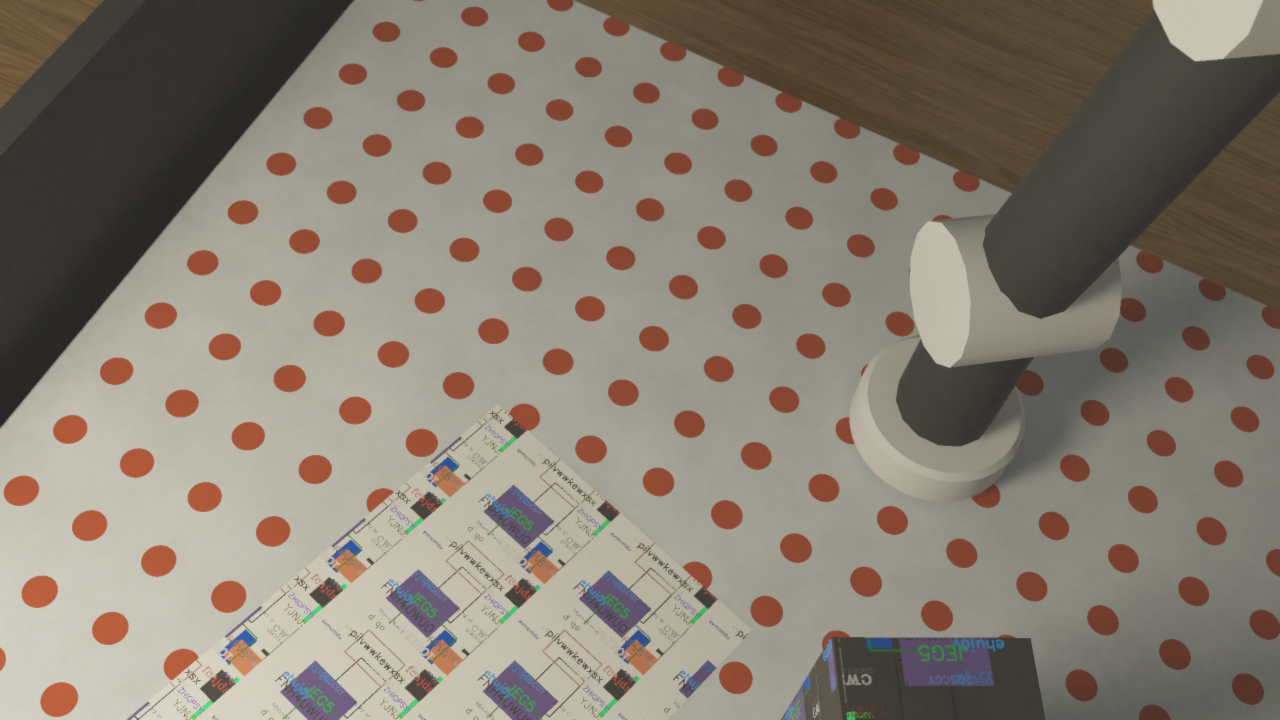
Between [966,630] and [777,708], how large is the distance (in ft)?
0.42

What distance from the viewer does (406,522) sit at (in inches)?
36.75

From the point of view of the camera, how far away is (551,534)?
0.94 meters

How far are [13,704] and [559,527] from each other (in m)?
0.32

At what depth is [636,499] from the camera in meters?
0.96

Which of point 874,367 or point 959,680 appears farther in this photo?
point 874,367

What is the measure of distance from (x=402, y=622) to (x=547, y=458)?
0.14 meters

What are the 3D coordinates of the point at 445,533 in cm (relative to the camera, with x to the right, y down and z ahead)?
(-11.5, 10.2, 93.3)

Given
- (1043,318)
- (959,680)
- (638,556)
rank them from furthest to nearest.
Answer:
(638,556), (1043,318), (959,680)

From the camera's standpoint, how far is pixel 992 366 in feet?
2.91

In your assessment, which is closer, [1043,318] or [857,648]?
[857,648]

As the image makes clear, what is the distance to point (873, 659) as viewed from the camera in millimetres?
733

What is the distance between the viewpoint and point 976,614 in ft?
3.11

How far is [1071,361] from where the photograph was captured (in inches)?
41.45

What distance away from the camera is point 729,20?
7.191 ft

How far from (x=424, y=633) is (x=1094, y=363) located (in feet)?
1.57

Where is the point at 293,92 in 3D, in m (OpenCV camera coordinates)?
(-0.239, -0.184, 1.090)

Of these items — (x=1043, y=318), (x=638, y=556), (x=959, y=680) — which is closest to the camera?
(x=959, y=680)

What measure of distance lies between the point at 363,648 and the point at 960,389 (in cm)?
37.1

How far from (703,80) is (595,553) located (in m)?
0.38

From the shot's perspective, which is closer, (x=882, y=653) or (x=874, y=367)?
(x=882, y=653)

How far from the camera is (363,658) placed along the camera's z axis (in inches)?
34.93

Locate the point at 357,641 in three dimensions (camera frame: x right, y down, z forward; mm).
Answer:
(-159, 159, 892)
